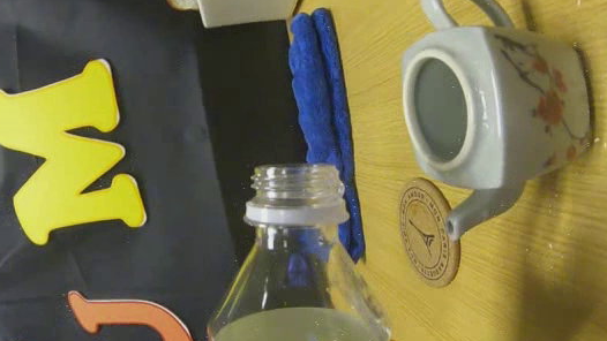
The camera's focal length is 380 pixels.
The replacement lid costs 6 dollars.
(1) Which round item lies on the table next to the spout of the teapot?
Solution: A brown cork-like coaster
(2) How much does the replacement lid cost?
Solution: The replacement lid costs 6 dollars.
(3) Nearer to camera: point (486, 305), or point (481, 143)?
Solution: Point (481, 143).
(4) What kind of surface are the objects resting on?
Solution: They are on a light wood-grain tabletop, partly covered by a black sheet or board.
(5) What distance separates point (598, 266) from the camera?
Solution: About 12.2 centimeters.
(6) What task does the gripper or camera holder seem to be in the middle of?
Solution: Probably pouring from a bottle
